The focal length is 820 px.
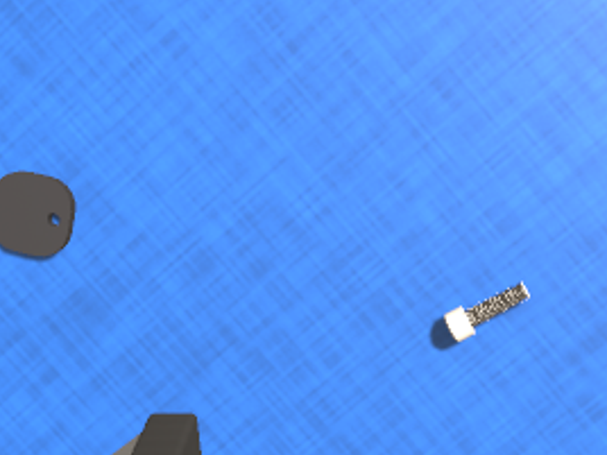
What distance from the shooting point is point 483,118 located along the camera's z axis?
0.778 feet

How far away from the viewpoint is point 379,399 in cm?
25.3

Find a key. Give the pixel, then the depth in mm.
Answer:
(21, 211), 265 mm

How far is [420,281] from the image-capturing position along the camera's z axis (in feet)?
0.809

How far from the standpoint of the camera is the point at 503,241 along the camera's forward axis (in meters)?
0.240

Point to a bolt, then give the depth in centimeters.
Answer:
(483,311), 23.7 centimeters

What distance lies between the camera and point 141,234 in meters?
0.262

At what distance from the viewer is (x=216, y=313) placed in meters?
0.260
